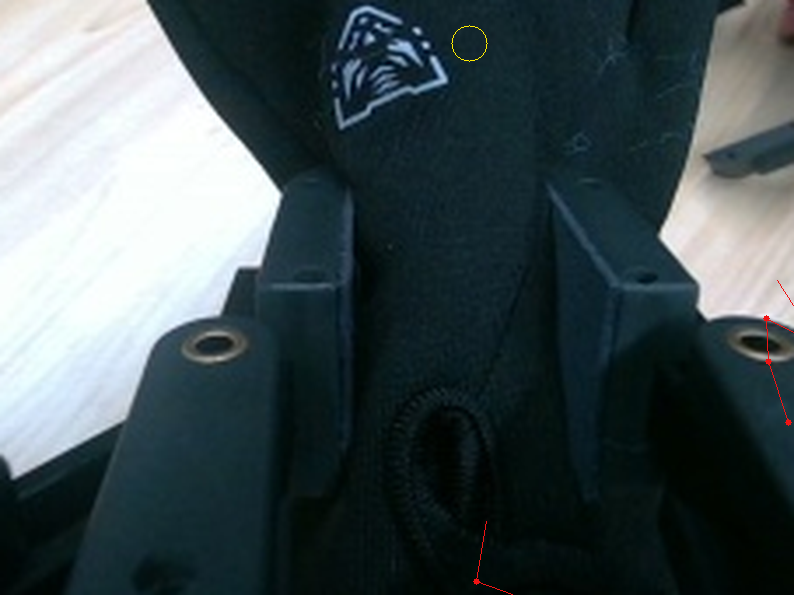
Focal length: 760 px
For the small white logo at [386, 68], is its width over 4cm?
No.
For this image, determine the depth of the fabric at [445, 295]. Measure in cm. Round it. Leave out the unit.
10
